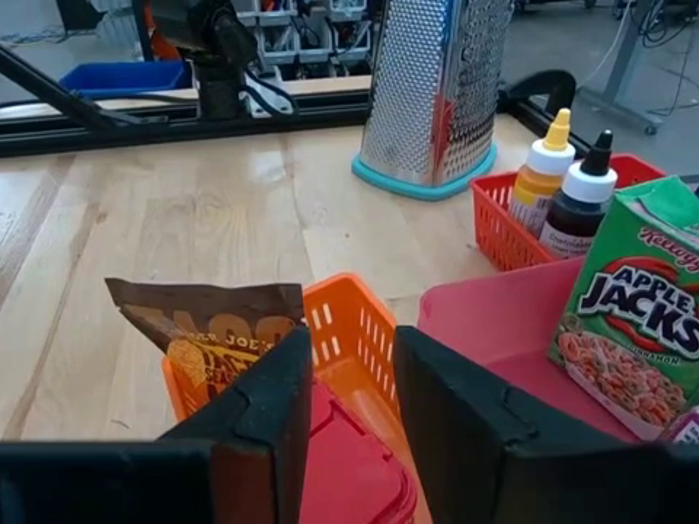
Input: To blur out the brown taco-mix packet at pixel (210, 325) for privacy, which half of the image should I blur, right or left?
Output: left
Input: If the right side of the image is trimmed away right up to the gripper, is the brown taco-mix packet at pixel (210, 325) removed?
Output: no
